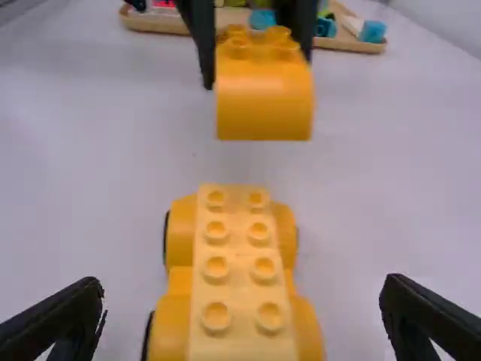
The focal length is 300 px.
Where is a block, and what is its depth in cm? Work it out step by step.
Pixel: (262, 98)
Endpoints: (215, 83), (312, 83)
Size in the image = 312 - 215 = 97 px
Physical size ≈ 3.1 cm
Depth = focal length · physical size / size in the image = 300 · 3.1 / 97 = 9.6 cm
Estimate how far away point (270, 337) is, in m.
0.09
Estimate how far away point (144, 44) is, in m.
0.35
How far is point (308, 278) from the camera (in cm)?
14.7
